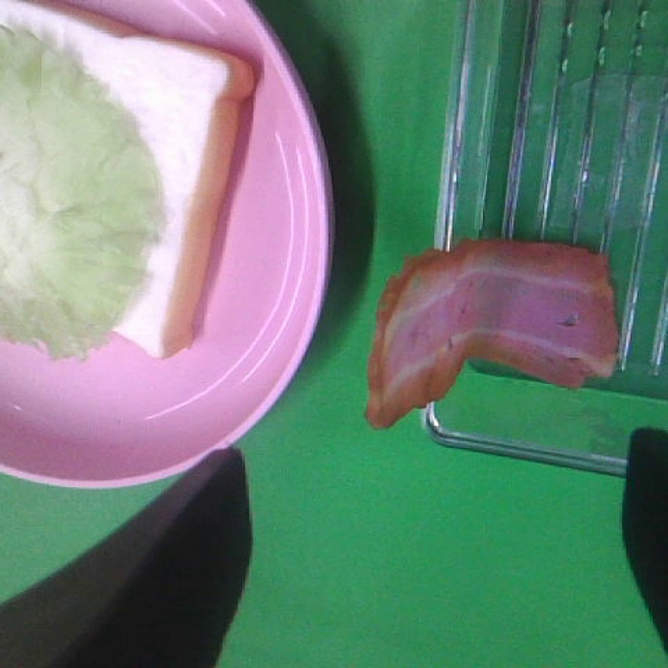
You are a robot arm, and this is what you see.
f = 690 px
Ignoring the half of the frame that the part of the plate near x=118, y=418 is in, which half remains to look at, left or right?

right

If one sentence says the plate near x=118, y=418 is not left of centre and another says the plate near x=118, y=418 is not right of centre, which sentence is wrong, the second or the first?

the first

